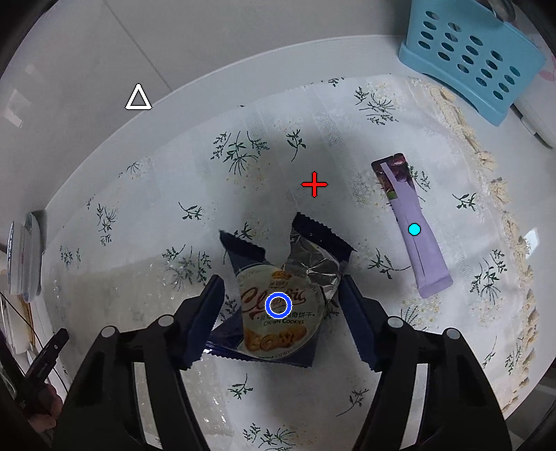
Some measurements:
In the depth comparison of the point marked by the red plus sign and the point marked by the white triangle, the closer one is the point marked by the red plus sign.
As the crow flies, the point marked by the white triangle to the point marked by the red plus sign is 24.9 cm.
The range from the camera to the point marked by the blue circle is 9.4 cm.
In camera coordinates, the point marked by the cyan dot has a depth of 12.6 cm.
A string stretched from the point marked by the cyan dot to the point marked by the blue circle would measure 10.2 cm.
